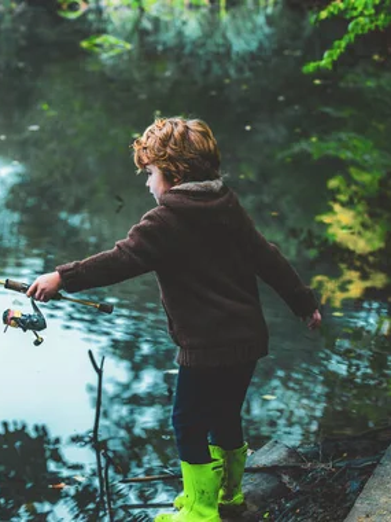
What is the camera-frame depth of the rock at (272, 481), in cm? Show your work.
Edges: (272, 439), (272, 502)
True size across the line of sight ~ 24.6 cm
Size in the image = 502 - 439 = 63 px
Focal length ~ 1050 px
Distance from the camera = focal length * true size / size in the image = 1050 * 24.6 / 63 = 410.0 cm
